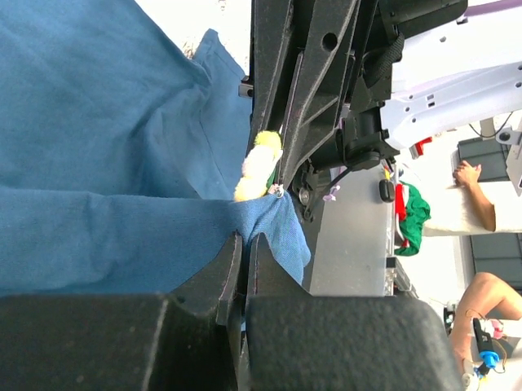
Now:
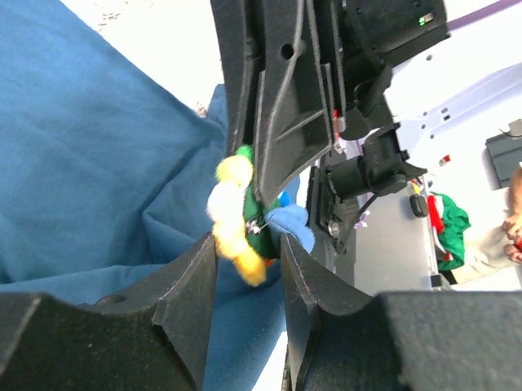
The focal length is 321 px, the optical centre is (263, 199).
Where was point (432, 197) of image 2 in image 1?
[400, 186]
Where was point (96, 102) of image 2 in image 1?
[78, 18]
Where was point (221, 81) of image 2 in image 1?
[212, 27]
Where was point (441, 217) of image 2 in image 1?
[405, 205]
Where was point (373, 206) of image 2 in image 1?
[344, 182]
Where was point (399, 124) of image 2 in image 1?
[384, 103]
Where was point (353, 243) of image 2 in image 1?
[320, 213]
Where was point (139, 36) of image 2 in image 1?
out of view
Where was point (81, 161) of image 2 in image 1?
[56, 77]
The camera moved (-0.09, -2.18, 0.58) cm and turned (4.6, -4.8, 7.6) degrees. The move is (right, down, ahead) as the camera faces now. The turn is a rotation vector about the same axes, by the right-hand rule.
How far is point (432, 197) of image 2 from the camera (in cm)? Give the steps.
In image 1: (400, 186)
Lens distortion: small
Without the rotation = (400, 186) rotated by (-4.6, 4.8, -7.6) degrees = (431, 191)
Disparity in y = 191 − 197 = -6 px, too small to triangulate
Depth by eye ≈ 107.1 cm
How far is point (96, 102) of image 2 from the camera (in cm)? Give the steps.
In image 1: (78, 18)
Lens distortion: small
Without the rotation = (78, 18) rotated by (-4.6, 4.8, -7.6) degrees = (100, 79)
Disparity in y = 79 − 102 = -23 px
Pixels from centre = 79 − 199 = -120 px
Depth = (focal length × move down − pixels from centre × move ahead) / disparity = (321 × (-2.18) − (-120) × 0.58) / (-23) = (-699.78 − (-69.6)) / (-23) = -630.18 / (-23) = 27.4 cm
